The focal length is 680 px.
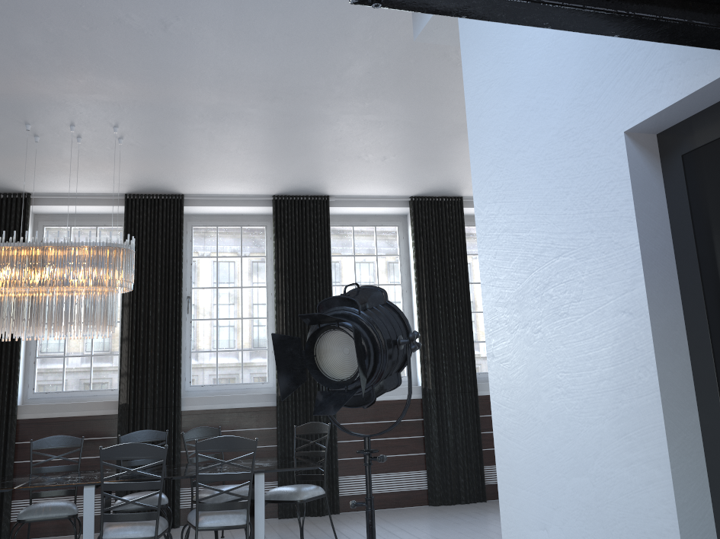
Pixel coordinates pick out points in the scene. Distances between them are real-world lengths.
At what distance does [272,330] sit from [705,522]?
236 inches

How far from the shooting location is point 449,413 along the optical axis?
23.8ft

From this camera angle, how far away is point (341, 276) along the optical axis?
7.73 metres

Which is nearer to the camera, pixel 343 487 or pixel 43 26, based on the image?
pixel 43 26

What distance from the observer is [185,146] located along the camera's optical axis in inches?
226

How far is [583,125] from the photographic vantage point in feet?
6.91

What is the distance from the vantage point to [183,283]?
738cm

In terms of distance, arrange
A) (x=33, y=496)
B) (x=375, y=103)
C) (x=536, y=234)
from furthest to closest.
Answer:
(x=33, y=496), (x=375, y=103), (x=536, y=234)

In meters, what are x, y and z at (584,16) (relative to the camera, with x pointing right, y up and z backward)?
(0.44, 0.49, -1.29)

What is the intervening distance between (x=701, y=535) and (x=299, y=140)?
4.57 meters

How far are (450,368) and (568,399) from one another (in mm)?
5184

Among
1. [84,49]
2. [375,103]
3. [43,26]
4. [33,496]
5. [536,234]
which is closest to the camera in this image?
[536,234]

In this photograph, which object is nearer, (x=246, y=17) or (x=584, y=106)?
(x=584, y=106)

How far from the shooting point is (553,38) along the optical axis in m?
2.26

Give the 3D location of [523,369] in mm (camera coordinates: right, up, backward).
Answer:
(592, -363, -2466)

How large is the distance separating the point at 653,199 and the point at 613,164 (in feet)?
0.50

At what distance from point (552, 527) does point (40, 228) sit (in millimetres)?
6494

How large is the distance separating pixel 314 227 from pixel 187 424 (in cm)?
240

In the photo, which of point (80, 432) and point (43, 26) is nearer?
point (43, 26)

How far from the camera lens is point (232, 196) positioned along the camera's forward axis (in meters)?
7.23

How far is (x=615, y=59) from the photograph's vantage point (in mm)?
1952

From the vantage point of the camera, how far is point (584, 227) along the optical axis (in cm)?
211

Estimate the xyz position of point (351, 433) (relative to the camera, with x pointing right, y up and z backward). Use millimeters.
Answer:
(-28, -548, -2289)
